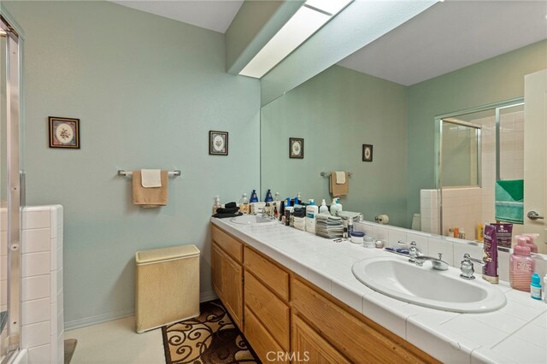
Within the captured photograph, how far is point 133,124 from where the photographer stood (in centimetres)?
215

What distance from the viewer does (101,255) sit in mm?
2076

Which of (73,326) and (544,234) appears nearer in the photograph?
(544,234)

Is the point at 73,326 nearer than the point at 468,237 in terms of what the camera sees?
No

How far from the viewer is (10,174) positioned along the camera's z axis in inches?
51.6

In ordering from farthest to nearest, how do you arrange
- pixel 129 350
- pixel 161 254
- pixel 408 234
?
pixel 161 254
pixel 129 350
pixel 408 234

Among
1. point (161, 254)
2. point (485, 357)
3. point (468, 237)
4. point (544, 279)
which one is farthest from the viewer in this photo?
point (161, 254)

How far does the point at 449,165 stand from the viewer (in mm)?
1188

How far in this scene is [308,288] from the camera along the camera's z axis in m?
1.10

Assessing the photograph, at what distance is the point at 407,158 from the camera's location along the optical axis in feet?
4.48

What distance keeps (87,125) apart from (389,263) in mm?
2377

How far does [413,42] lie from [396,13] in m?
0.18

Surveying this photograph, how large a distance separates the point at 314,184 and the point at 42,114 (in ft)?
7.14

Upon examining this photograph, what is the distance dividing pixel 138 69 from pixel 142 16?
47 cm

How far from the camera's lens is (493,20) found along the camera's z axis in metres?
1.04

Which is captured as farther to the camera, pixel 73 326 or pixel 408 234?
pixel 73 326

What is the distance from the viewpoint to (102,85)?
6.73ft

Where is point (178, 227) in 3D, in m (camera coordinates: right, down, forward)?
(-0.90, 0.43, 2.34)

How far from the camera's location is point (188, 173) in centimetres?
237

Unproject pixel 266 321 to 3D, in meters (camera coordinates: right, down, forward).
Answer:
(-0.04, 0.81, 1.43)

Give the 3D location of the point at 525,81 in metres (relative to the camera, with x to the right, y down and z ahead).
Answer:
(0.96, -0.38, 0.94)

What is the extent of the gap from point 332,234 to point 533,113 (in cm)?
108

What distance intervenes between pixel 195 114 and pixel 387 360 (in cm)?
230
